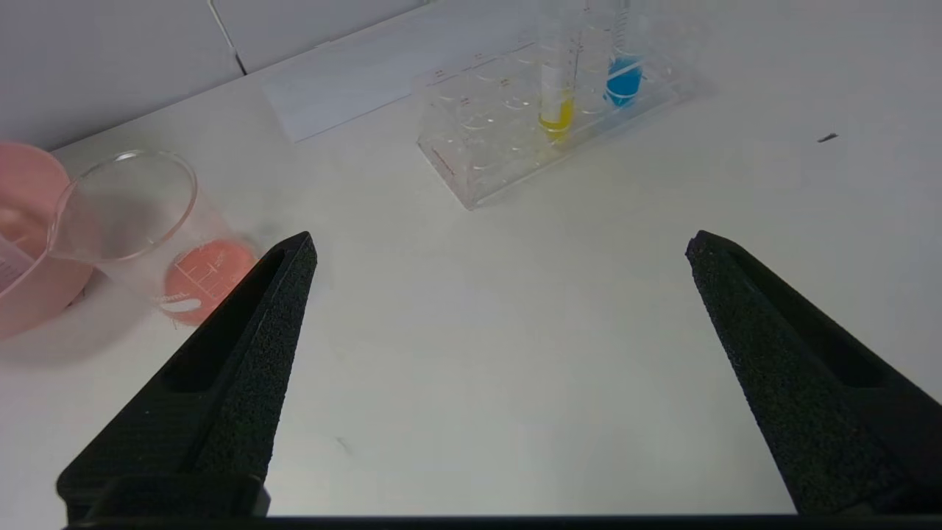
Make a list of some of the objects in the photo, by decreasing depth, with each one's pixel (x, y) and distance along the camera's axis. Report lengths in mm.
white paper sheet: [339, 82]; 460 mm
clear test tube: [623, 82]; 402 mm
pink plastic container: [32, 182]; 356 mm
clear glass beaker: [143, 218]; 329 mm
clear test tube: [558, 29]; 323 mm

